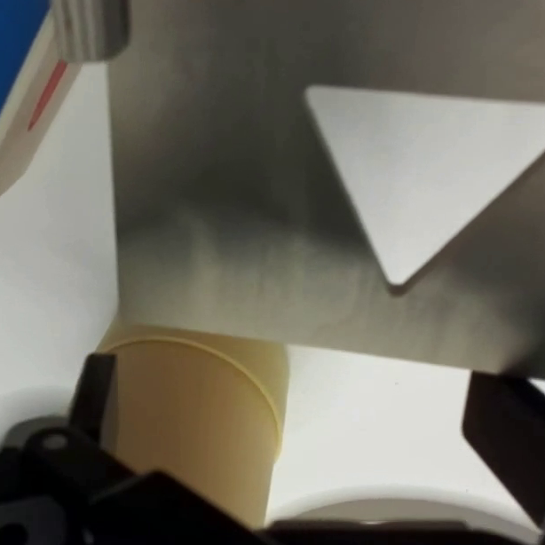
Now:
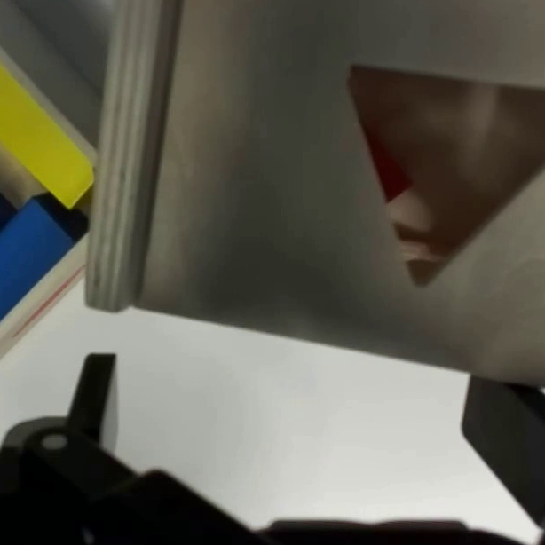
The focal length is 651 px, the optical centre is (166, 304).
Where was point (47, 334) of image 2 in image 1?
[68, 125]
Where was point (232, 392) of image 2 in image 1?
hidden
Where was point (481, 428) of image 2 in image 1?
on the gripper
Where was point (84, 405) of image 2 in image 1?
on the gripper
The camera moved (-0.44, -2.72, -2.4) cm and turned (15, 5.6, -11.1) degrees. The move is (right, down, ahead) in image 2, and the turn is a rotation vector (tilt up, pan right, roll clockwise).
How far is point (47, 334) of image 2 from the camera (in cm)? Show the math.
Match in image 1: (68, 125)
Lens distortion: small
With the camera's turn undone = (68, 125) rotated by (-15, -5.6, 11.1) degrees = (27, 276)
Disparity in y = 276 - 334 = -58 px
Pixels from centre = 276 - 304 = -28 px
Depth = (focal length * move down - pixels from centre * move ahead) / disparity = (651 * (-2.72) - (-28) * (-2.4)) / (-58) = (-1770.72 - 67.2) / (-58) = -1837.92 / (-58) = 31.7 cm
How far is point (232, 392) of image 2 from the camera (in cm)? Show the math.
Match in image 1: hidden, so can't triangulate
Depth ≈ 30.2 cm
